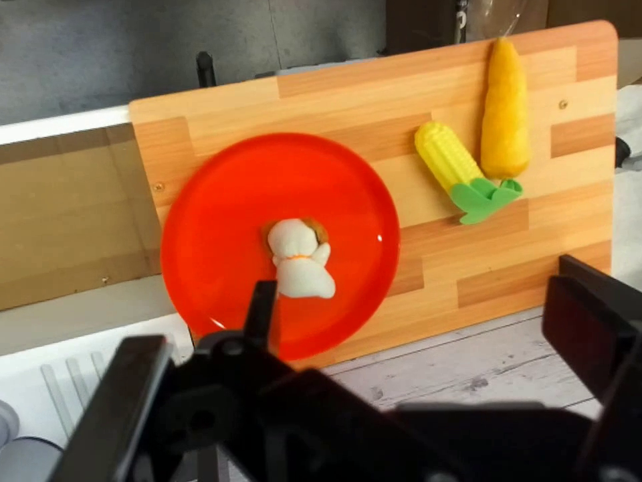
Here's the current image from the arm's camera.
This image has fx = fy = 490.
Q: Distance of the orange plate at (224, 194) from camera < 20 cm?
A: No
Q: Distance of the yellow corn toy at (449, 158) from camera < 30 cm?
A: No
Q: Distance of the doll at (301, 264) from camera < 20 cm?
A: No
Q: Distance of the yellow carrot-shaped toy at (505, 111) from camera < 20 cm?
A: No
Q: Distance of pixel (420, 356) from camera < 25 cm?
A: No
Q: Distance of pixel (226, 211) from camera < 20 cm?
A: No
